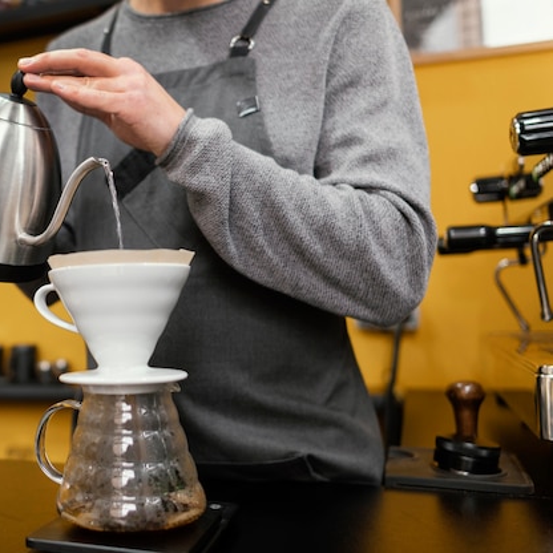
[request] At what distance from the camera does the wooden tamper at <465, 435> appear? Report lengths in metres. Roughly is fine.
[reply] 1.2
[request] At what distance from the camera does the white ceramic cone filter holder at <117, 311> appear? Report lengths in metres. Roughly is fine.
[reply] 0.9
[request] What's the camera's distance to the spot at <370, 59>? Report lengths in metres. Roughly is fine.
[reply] 1.2
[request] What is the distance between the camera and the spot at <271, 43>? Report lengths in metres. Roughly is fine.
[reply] 1.3
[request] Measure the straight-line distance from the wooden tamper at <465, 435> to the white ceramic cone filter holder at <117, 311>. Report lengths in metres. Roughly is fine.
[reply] 0.5
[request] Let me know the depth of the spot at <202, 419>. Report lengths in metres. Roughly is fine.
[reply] 1.2
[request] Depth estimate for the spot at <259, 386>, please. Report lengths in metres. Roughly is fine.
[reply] 1.2
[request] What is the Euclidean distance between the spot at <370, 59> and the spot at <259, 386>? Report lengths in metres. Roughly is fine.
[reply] 0.4
